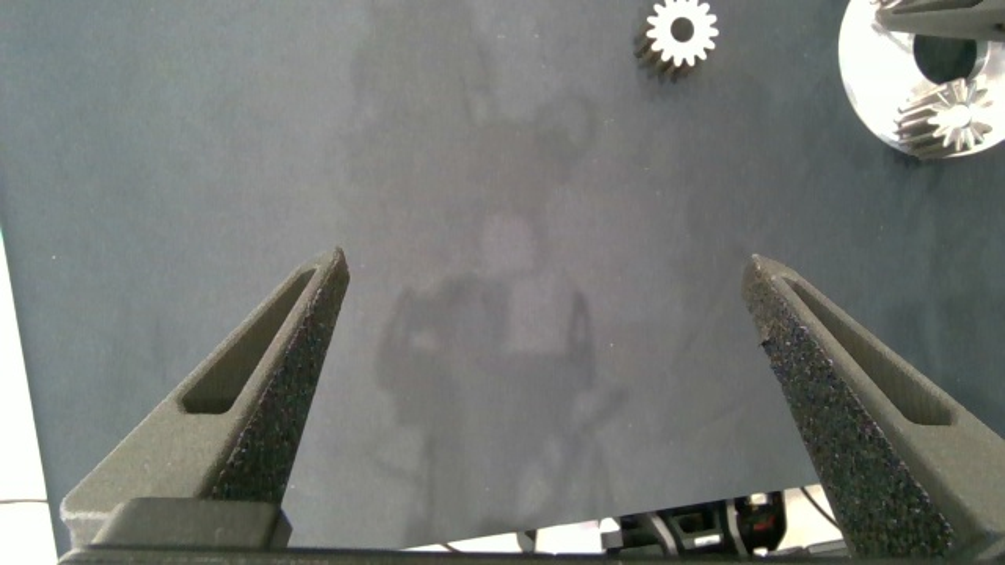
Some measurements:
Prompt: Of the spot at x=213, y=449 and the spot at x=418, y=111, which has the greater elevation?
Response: the spot at x=213, y=449

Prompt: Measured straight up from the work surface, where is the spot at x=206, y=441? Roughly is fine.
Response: 24 centimeters

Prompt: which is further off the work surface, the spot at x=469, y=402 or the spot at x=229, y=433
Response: the spot at x=229, y=433

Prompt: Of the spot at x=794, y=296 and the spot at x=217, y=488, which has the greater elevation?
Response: the spot at x=217, y=488

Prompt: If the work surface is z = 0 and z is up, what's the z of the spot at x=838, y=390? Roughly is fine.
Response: 23 centimeters

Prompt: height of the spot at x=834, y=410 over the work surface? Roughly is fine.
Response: 23 centimeters

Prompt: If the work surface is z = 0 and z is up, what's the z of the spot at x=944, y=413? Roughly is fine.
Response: 24 centimeters

